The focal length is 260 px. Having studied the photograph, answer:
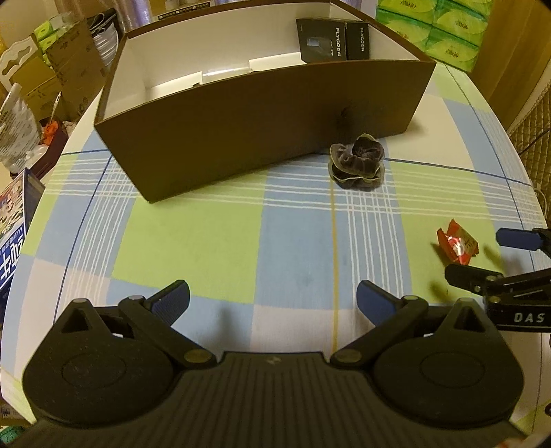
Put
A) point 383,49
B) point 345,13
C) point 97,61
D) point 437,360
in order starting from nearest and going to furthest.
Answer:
point 437,360 → point 383,49 → point 345,13 → point 97,61

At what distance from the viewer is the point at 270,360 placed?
2.34 inches

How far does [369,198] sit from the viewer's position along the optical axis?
0.259 metres

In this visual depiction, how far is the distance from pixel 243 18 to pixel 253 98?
24.9 cm

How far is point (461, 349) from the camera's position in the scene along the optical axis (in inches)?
2.00

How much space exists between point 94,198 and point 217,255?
0.185 metres

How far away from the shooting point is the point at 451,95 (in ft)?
1.182

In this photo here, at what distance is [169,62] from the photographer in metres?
0.333

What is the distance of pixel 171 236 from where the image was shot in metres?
0.240

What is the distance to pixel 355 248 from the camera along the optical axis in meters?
0.232

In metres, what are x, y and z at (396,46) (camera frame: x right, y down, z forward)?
(0.156, -0.221, 0.243)

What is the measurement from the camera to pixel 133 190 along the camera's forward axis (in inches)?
10.53

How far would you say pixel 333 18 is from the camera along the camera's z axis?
289mm

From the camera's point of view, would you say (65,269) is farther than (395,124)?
No

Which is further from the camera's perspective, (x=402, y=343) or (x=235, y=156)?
(x=235, y=156)

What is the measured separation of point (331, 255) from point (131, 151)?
0.657ft

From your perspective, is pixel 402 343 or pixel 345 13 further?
pixel 345 13

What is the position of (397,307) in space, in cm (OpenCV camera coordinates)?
(5.2, 3.7, 9.4)

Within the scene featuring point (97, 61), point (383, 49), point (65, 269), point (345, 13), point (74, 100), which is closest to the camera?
point (65, 269)

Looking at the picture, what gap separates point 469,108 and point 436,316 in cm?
47.9

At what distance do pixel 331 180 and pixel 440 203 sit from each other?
0.136m

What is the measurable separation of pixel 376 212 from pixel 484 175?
0.208 meters

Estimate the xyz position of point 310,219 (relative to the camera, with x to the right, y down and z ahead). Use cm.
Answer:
(3.6, -0.1, 24.9)
